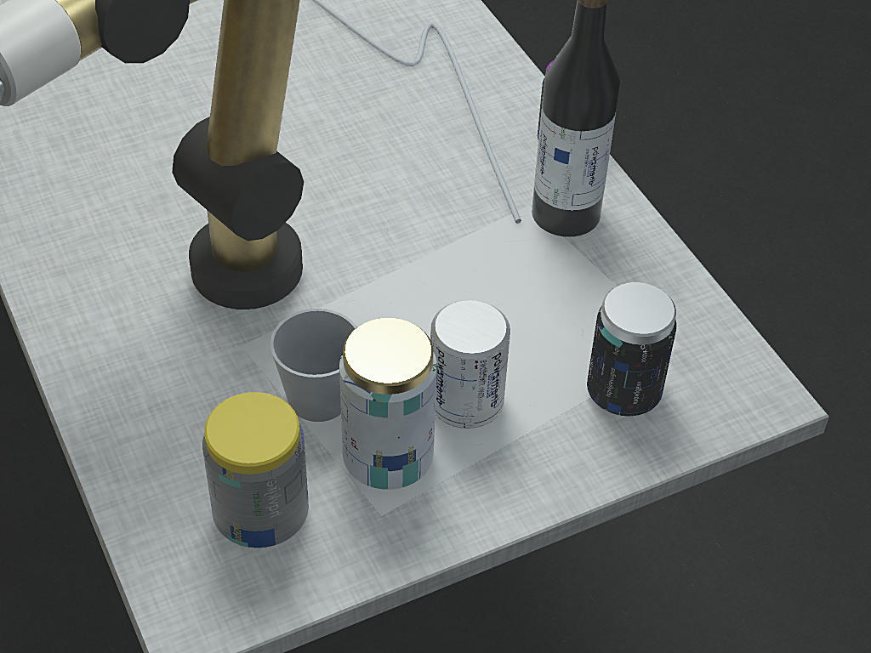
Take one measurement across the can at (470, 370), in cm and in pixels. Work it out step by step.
Real size ≈ 12.6 cm
Endpoints: (470, 300), (470, 428)
Apparent size = 428 − 300 = 128 px
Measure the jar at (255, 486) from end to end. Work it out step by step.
Real size ≈ 14.2 cm
Endpoints: (249, 393), (260, 546)
Apparent size = √((260 − 249)² + (546 − 393)²) = 153 px
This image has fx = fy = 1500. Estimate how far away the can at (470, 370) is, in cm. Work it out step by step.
Depth = focal length × real size / apparent size = 1500 × 12.6 / 128 = 147.7 cm
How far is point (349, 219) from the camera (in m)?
1.64
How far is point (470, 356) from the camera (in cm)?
136.5
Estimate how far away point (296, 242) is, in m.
1.56
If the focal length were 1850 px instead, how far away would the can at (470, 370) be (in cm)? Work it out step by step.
Depth = focal length × real size / apparent size = 1850 × 12.6 / 128 = 182.1 cm
